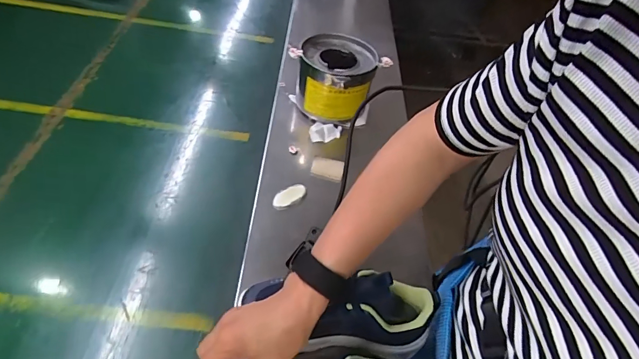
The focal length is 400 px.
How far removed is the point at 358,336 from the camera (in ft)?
1.494

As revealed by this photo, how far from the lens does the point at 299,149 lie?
0.692 m

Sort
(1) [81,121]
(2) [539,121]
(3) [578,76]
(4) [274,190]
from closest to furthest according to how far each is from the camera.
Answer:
(3) [578,76] → (2) [539,121] → (4) [274,190] → (1) [81,121]

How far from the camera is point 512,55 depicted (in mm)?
286

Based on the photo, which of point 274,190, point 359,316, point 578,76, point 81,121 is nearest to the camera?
point 578,76

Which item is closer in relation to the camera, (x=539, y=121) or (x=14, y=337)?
(x=539, y=121)

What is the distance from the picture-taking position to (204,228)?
2.155ft

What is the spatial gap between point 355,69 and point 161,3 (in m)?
0.789

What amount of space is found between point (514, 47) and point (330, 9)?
115.7 centimetres

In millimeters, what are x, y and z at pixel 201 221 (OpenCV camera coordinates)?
(-193, 70, 657)

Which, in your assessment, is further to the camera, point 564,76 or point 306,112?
point 306,112

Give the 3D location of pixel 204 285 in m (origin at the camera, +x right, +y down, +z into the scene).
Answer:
(-0.156, 0.145, 0.546)

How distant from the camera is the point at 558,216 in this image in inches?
9.91

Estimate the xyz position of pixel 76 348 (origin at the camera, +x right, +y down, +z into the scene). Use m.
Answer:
(-0.285, 0.199, 0.471)

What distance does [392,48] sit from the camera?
5.775 feet

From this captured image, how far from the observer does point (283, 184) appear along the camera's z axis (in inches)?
24.86

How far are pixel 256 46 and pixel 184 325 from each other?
0.675m

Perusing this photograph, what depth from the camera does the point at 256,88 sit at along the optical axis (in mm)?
848

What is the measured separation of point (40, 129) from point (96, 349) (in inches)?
16.08

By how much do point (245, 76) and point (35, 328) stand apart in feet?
1.924

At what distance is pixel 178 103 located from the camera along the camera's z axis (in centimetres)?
81.5

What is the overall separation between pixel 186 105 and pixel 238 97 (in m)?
0.108

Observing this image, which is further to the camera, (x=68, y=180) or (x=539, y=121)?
(x=68, y=180)
